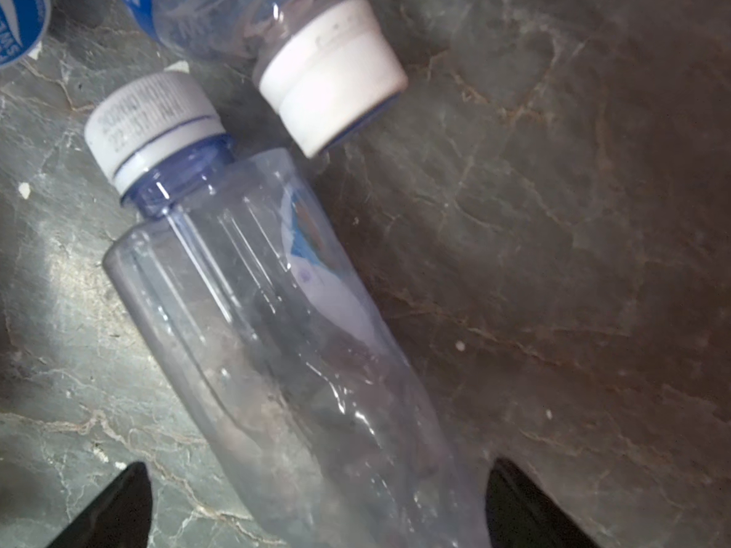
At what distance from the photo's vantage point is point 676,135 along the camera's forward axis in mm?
145

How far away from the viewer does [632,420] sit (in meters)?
0.159

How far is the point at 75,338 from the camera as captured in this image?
13.4 centimetres

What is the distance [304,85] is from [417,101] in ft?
0.185

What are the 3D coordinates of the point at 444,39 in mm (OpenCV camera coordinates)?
(24, -70, 132)

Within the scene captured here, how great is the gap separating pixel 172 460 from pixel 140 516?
60mm

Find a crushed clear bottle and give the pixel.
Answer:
[279,339]

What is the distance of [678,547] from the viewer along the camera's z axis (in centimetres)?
16.8

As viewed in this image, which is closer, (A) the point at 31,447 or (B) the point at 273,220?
(B) the point at 273,220

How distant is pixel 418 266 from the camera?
0.143 meters

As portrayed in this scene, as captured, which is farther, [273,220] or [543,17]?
[543,17]

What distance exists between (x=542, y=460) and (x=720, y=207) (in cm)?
9.8

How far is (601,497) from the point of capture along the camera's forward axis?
0.162 meters

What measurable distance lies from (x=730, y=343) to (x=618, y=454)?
0.051m

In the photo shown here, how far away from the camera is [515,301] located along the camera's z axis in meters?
0.148

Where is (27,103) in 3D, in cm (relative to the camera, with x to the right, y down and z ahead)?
(-11.1, -5.2, 12.0)

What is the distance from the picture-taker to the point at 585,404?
0.513 ft
